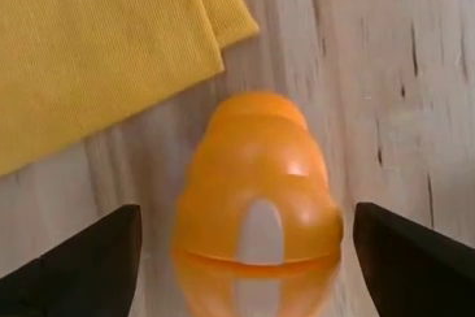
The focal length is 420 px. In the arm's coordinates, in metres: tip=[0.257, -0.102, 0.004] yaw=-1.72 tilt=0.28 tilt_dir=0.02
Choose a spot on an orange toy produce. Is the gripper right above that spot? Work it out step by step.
Orange toy produce: at (258, 233)
Spot straight below the gripper: (254, 220)
Gap right in the image ≈ 0.001 m
Gap up in the image ≈ 0.002 m
Image right, in the arm's axes = (cos(yaw), sin(yaw)) = (cos(-1.72), sin(-1.72)) = (-0.149, -0.989)
Image up, in the arm's axes = (-sin(yaw), cos(yaw)) = (0.989, -0.149)
Move = gap right · image right + gap up · image up = 0.001 · (-0.149, -0.989) + 0.002 · (0.989, -0.149) = (0.002, -0.001) m
Goal = tip + move = (0.257, -0.102) + (0.002, -0.001) = (0.259, -0.103) m
Distance to move = √(0.002² + (-0.001)²) = 0.002 m
Lined up (within 0.02 m)? 0.002 < 0.02, so yes
